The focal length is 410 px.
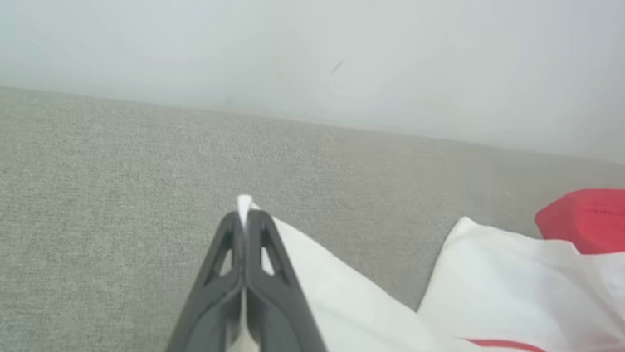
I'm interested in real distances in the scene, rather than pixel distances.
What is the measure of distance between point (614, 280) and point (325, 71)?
13.95 inches

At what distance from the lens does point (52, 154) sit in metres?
0.21

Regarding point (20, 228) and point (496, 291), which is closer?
point (20, 228)

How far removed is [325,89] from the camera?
1.679 ft

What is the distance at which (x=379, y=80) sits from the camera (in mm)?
528

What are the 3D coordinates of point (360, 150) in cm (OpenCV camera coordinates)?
(3.9, -2.0, 34.5)

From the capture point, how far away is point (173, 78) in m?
0.44

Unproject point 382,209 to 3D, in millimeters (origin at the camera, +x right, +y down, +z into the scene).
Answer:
(45, 23, 274)

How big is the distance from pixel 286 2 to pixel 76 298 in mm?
372

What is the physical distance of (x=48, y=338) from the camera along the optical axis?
0.13 meters

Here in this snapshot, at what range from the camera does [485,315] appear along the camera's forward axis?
0.23 meters

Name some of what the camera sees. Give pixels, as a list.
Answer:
- white fabric (373, 345)

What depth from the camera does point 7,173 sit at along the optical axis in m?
0.18

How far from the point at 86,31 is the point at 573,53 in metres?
0.60

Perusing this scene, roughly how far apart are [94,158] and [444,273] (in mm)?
216

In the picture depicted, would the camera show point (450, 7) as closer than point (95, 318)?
No

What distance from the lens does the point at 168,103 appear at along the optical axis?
0.46 metres

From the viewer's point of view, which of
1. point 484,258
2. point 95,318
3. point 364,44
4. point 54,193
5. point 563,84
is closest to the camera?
point 95,318
